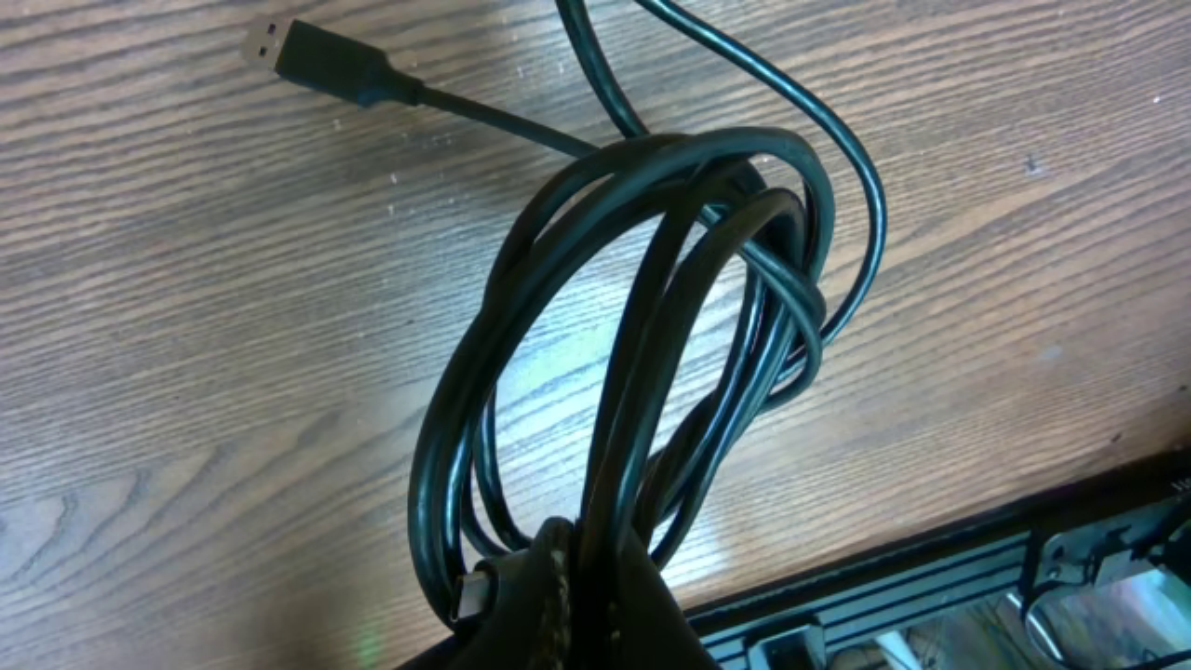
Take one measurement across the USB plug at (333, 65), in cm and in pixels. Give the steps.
True span ~ 1.6 cm
Opposite edges: (324, 91), (344, 37)
Span in pixels = sqrt((344 - 324)**2 + (91 - 37)**2) = 58 px
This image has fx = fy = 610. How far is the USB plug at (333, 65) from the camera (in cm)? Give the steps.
Depth = focal length * true span / span in pixels = 610 * 1.6 / 58 = 16.8 cm
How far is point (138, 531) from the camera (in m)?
0.257
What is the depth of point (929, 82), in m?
0.212
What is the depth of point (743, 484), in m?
0.305
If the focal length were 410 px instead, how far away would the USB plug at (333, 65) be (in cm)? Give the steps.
Depth = focal length * true span / span in pixels = 410 * 1.6 / 58 = 11.3 cm
